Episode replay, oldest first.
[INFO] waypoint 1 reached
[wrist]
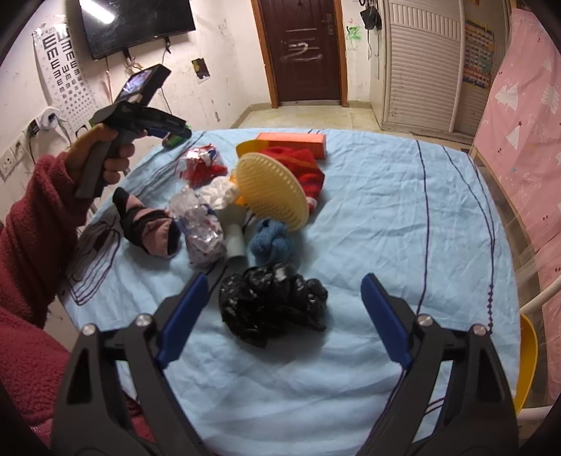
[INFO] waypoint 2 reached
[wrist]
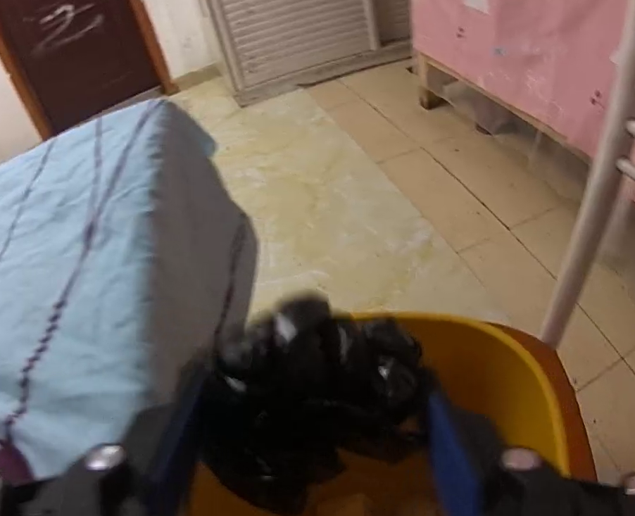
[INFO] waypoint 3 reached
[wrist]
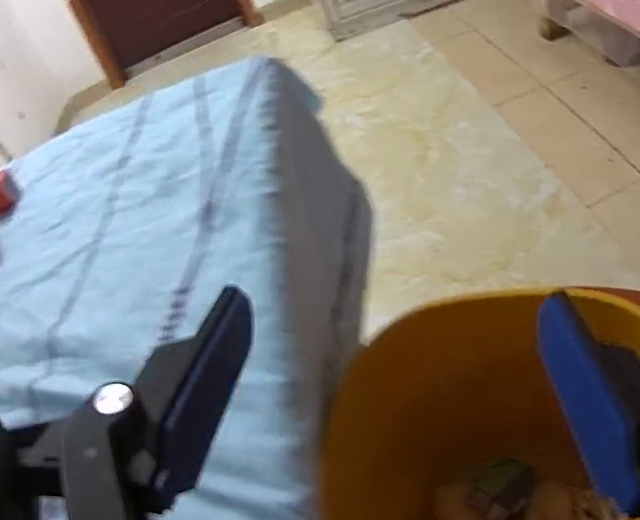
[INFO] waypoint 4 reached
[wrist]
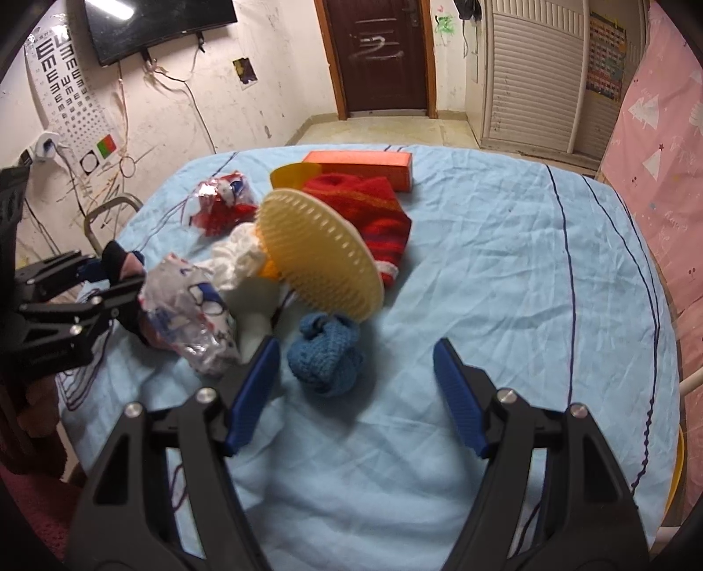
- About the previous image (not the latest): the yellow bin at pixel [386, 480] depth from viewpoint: 36.8 cm.
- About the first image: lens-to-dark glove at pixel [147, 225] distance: 17.5 cm.
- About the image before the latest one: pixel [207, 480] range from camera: 17.2 cm.
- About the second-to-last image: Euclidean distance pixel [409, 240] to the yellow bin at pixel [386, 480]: 88.4 cm.
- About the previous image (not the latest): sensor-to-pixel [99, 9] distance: 223.2 cm.
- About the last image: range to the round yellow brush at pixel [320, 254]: 11.5 cm.
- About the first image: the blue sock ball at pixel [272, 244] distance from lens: 15.4 cm.
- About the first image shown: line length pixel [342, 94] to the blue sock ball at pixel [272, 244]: 250.0 cm.
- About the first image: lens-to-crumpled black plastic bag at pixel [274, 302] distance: 11.8 cm.
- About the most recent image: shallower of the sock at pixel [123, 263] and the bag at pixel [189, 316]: The bag.
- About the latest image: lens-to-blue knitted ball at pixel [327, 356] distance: 10.3 cm.
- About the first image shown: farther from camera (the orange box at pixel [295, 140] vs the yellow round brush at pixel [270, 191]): The orange box.
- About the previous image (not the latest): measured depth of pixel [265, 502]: 16.2 cm.
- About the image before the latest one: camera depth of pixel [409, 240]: 120.8 cm.
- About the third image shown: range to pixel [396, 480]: 38.0 cm.
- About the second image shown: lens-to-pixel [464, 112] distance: 156.2 cm.
